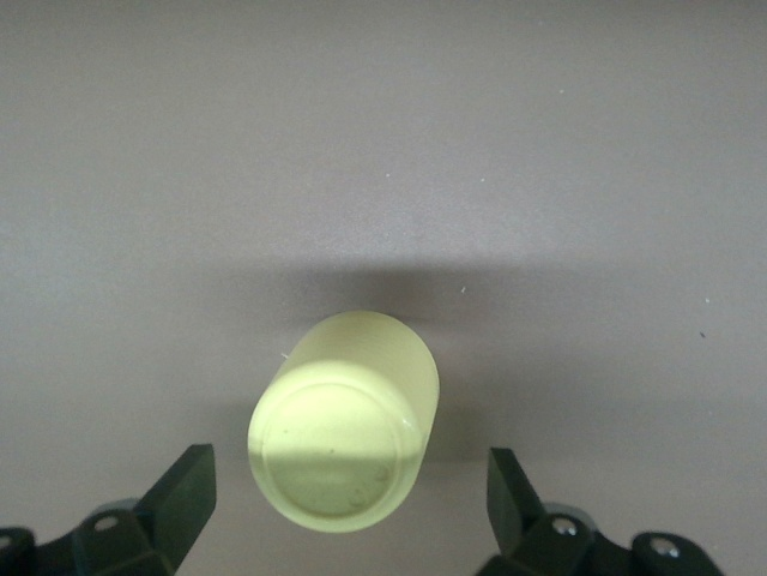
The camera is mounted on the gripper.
Hey, how wide's the yellow cup located at (342, 420)? Give it in m.
Answer: 0.054 m
Say the depth of the yellow cup located at (342, 420). Give it in m.
Answer: 0.140 m
